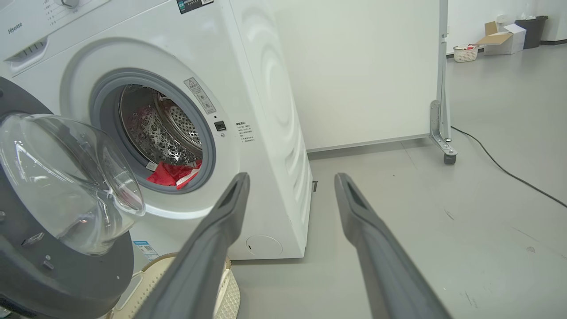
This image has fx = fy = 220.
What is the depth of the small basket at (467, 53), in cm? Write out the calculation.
True span ≈ 18.3 cm
Edges: (454, 54), (477, 53)
Span in pixels = √((477 - 454)² + (54 - 53)²) = 23 px
Depth = focal length × true span / span in pixels = 220 × 18.3 / 23 = 175.0 cm
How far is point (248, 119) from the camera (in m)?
0.41
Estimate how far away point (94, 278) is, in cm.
29.6
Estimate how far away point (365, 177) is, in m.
0.85
